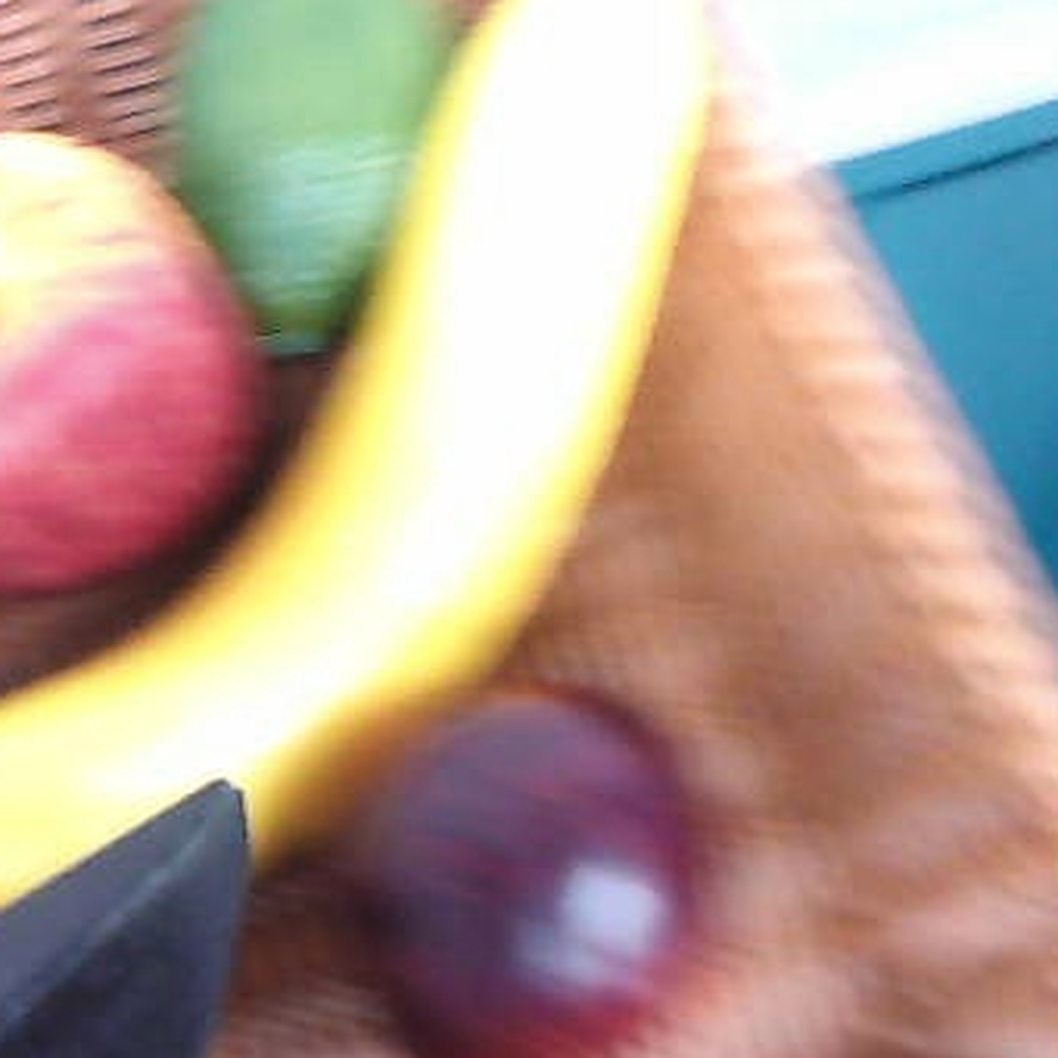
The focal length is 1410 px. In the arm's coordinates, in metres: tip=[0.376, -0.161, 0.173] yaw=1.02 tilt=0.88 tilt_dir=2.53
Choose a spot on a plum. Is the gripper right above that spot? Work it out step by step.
Plum: at (533, 885)
Spot straight below the gripper: (641, 988)
Offset right in the picture ~ -0.015 m
Offset up in the picture ~ 0.012 m
Picture right, in the arm's axes = (cos(yaw), sin(yaw)) = (cos(1.02), sin(1.02)) = (0.523, 0.852)
Picture up, in the arm's axes = (-sin(yaw), cos(yaw)) = (-0.852, 0.523)
Move = offset right * picture right + offset up * picture up = -0.015 * (0.523, 0.852) + 0.012 * (-0.852, 0.523) = (-0.018, -0.007) m
New position = tip + move = (0.376, -0.161) + (-0.018, -0.007) = (0.358, -0.168) m
Length of the move = sqrt((-0.018)**2 + (-0.007)**2) = 0.019 m
Lined up (within 0.02 m)? 0.019 < 0.02, so yes
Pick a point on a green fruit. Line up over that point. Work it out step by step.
Green fruit: at (306, 126)
Spot straight below the gripper: (641, 988)
Offset right in the picture ~ -0.061 m
Offset up in the picture ~ 0.141 m
Picture right, in the arm's axes = (cos(yaw), sin(yaw)) = (cos(1.02), sin(1.02)) = (0.523, 0.852)
Picture up, in the arm's axes = (-sin(yaw), cos(yaw)) = (-0.852, 0.523)
Move = offset right * picture right + offset up * picture up = -0.061 * (0.523, 0.852) + 0.141 * (-0.852, 0.523) = (-0.152, 0.022) m
New position = tip + move = (0.376, -0.161) + (-0.152, 0.022) = (0.224, -0.139) m
Length of the move = sqrt((-0.152)**2 + 0.022**2) = 0.154 m
Lined up before the move (within 0.02 m)? 0.154 >= 0.02, so no
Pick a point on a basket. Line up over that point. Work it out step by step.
Basket: at (903, 754)
Spot straight below the gripper: (641, 988)
Offset right in the picture ~ 0.044 m
Offset up in the picture ~ 0.041 m
Picture right, in the arm's axes = (cos(yaw), sin(yaw)) = (cos(1.02), sin(1.02)) = (0.523, 0.852)
Picture up, in the arm's axes = (-sin(yaw), cos(yaw)) = (-0.852, 0.523)
Move = offset right * picture right + offset up * picture up = 0.044 * (0.523, 0.852) + 0.041 * (-0.852, 0.523) = (-0.012, 0.059) m
New position = tip + move = (0.376, -0.161) + (-0.012, 0.059) = (0.364, -0.102) m
Length of the move = sqrt((-0.012)**2 + 0.059**2) = 0.060 m
Lined up before the move (within 0.02 m)? 0.060 >= 0.02, so no
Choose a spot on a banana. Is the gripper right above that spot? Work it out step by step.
Banana: at (409, 474)
Spot straight below the gripper: (641, 988)
Offset right in the picture ~ -0.039 m
Offset up in the picture ~ 0.079 m
Picture right, in the arm's axes = (cos(yaw), sin(yaw)) = (cos(1.02), sin(1.02)) = (0.523, 0.852)
Picture up, in the arm's axes = (-sin(yaw), cos(yaw)) = (-0.852, 0.523)
Move = offset right * picture right + offset up * picture up = -0.039 * (0.523, 0.852) + 0.079 * (-0.852, 0.523) = (-0.088, 0.008) m
New position = tip + move = (0.376, -0.161) + (-0.088, 0.008) = (0.288, -0.153) m
Length of the move = sqrt((-0.088)**2 + 0.008**2) = 0.088 m
Lined up (within 0.02 m)? 0.088 >= 0.02, so no
